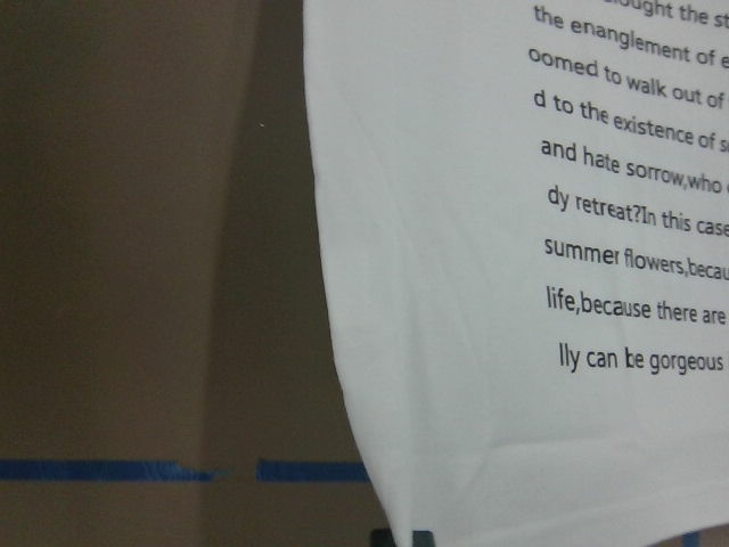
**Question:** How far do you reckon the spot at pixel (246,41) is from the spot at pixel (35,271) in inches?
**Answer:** 5.6 inches

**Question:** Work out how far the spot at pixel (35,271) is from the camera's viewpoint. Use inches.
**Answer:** 9.2 inches

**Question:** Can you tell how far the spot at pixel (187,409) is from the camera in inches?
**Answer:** 9.5 inches

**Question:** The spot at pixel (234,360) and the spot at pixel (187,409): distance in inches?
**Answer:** 1.2 inches

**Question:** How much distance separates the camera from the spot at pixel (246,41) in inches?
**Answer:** 9.7 inches

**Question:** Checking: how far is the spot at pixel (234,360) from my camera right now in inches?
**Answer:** 9.6 inches

